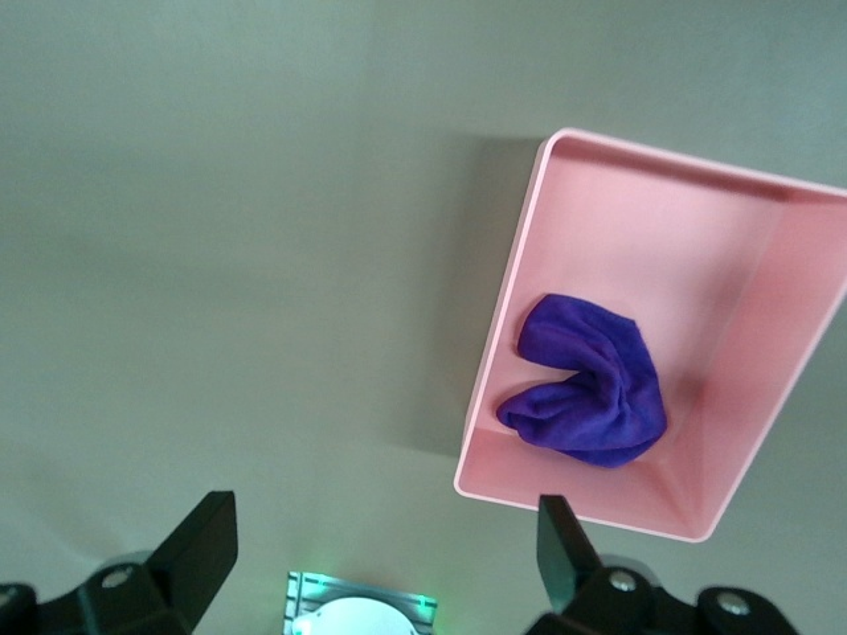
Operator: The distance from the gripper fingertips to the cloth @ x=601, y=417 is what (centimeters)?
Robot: Around 34.9 cm
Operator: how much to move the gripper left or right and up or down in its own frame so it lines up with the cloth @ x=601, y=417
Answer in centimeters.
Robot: Right by 17.3 cm / down by 6.5 cm
